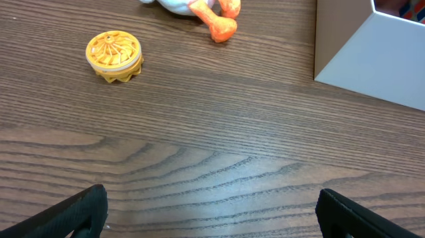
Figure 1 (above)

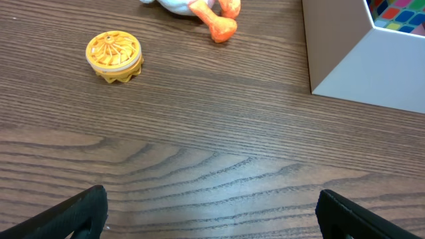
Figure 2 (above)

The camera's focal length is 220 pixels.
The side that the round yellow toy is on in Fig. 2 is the left.
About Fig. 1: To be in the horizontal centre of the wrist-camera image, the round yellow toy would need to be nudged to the right.
